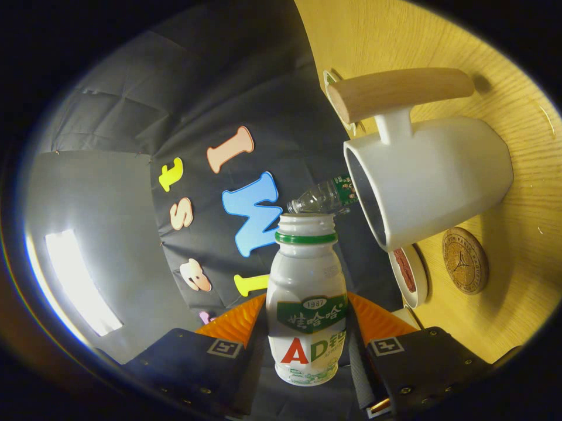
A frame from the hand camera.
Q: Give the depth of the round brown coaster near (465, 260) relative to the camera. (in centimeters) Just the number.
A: 8.9
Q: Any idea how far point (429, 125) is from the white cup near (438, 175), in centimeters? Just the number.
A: 2.9
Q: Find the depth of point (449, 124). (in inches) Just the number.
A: 2.1
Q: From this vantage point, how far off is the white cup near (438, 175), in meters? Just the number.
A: 0.053
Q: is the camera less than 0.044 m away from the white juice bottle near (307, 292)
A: nope
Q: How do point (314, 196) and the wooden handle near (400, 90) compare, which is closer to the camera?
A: wooden handle near (400, 90)
